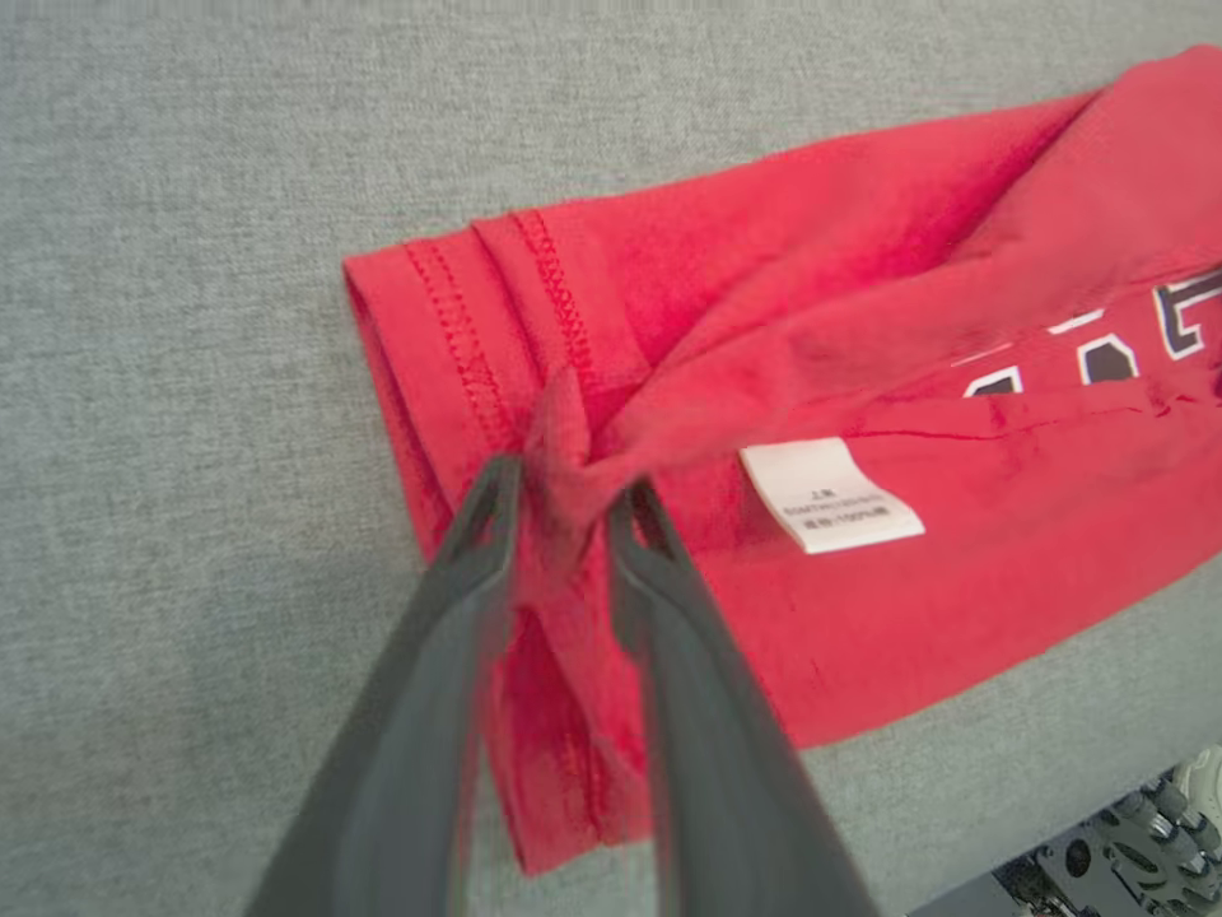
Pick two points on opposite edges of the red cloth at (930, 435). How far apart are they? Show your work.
Real size ≈ 14.7 cm
Opposite edges: (848, 137), (996, 671)
Size in pixels = √((996 − 848)² + (671 − 137)²) = 554 px
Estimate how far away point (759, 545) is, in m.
0.144
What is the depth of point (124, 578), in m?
0.112
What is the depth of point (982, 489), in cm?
16.3
